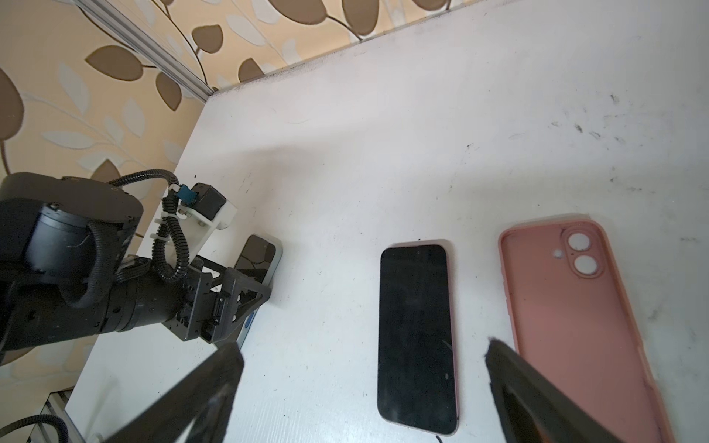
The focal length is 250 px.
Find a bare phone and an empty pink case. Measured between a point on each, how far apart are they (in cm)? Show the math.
Bare phone: pixel (416, 333), depth ≈ 23.2 cm
Empty pink case: pixel (568, 326), depth ≈ 18.8 cm
Difference across the image ≈ 10.7 cm
Depth difference = 23.2 - 18.8 = 4.4 cm
Straight-line distance = √(difference across the image² + depth difference²) = √(10.7² + 4.4²) = 11.6 cm
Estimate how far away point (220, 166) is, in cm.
52.9
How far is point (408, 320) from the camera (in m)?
0.239
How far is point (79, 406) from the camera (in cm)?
45.0
